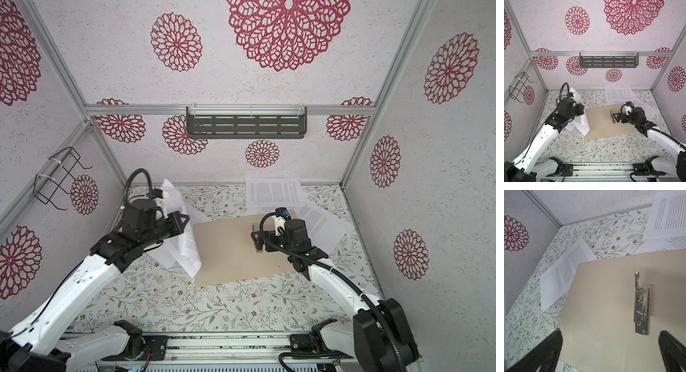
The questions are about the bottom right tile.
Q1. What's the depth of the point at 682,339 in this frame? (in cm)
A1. 17cm

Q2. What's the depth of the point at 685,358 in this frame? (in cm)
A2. 6cm

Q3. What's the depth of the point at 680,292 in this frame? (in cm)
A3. 20cm

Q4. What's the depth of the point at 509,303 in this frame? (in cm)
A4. 68cm

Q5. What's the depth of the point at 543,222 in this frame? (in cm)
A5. 73cm

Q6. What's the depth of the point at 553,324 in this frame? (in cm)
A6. 38cm

